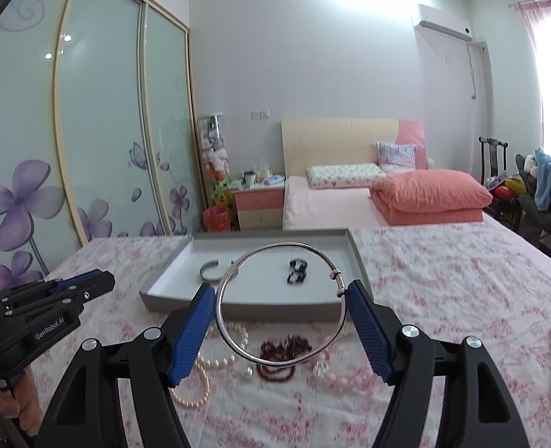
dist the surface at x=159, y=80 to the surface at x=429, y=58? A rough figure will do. About 2.7 metres.
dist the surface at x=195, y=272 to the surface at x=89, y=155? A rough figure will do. About 1.1 metres.
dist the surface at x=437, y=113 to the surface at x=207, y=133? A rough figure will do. About 2.5 metres.
